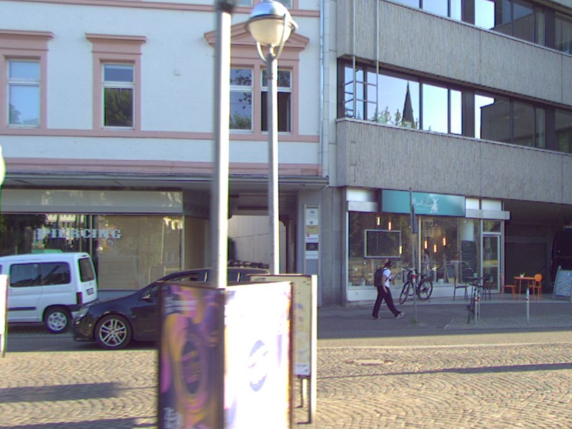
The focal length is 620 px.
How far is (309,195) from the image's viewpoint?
19269 millimetres

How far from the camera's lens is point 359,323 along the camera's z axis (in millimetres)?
15189

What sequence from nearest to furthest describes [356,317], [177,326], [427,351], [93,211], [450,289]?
[427,351] → [177,326] → [356,317] → [93,211] → [450,289]

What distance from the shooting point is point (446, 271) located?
70.6ft

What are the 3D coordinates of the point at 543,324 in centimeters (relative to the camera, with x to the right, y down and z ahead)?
(638, 260, 1482)

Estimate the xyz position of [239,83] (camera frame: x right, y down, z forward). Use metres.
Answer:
(-0.20, -0.56, 2.81)

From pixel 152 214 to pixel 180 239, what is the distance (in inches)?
43.4

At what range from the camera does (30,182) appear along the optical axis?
18781mm

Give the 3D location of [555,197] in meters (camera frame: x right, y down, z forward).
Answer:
(10.65, -0.63, 23.85)

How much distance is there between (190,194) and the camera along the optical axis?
773 inches

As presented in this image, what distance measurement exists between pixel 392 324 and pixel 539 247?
709 inches

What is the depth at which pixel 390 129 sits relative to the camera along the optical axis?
1988cm

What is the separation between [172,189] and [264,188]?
2.76 m

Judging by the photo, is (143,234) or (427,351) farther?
(143,234)

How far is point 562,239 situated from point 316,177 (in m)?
12.7

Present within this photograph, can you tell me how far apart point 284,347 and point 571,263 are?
58.8ft

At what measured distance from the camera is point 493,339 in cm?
1175

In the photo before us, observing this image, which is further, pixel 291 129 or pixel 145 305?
pixel 291 129

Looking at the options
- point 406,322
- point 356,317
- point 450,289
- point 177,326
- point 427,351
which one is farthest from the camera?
point 450,289

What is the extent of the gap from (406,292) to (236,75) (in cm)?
1787

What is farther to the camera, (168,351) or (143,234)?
(143,234)

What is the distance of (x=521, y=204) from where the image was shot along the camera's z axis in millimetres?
24968

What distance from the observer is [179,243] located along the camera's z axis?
749 inches
